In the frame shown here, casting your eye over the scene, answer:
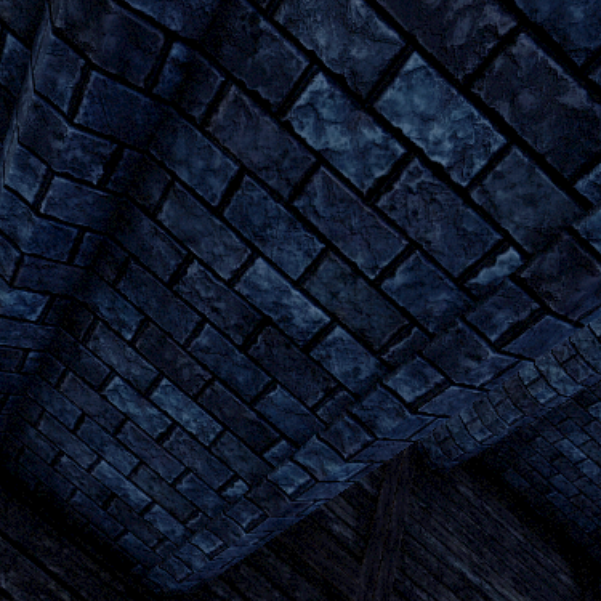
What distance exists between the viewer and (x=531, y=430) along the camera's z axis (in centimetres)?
614

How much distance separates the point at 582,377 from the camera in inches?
193

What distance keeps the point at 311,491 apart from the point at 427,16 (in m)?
1.75

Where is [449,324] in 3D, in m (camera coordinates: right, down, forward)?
(0.48, 0.09, 1.74)

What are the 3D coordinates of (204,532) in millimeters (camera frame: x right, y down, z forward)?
(-505, 1218, 2497)

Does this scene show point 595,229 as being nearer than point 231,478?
Yes

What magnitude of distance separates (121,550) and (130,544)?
0.12 meters

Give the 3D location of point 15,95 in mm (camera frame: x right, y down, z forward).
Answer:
(-1035, -724, 1893)

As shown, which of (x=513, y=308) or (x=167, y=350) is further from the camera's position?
(x=167, y=350)

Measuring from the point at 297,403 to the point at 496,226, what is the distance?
955 mm

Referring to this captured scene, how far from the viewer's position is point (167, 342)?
83.1 inches

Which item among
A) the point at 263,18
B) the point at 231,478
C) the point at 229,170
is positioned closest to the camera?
the point at 263,18

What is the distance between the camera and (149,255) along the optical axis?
6.49 ft

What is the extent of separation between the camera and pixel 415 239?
1672 mm

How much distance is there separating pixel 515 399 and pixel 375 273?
13.4 feet

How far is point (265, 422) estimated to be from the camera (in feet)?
6.95

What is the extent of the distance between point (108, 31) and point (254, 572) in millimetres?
3280

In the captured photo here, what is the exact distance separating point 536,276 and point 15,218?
1782 mm

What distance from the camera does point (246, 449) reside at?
2.21 meters

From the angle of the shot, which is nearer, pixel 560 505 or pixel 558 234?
pixel 558 234

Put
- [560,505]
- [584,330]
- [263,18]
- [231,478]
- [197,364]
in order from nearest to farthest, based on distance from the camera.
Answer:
[263,18], [197,364], [231,478], [584,330], [560,505]

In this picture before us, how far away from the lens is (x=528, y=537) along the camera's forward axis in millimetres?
6022

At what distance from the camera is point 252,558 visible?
3467 mm
